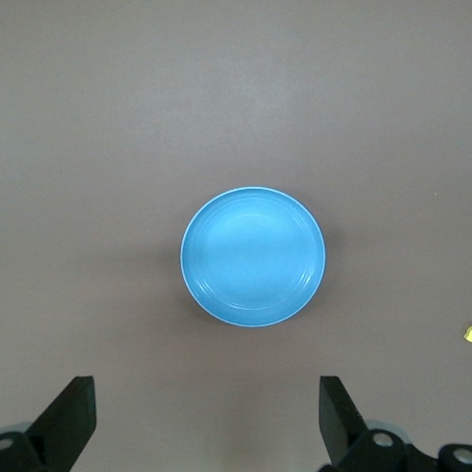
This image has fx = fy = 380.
Prompt: Teleop here, how wide is the blue plate so I can set the jaws (centimetres)? A rough figure will do.
Response: roughly 20 centimeters

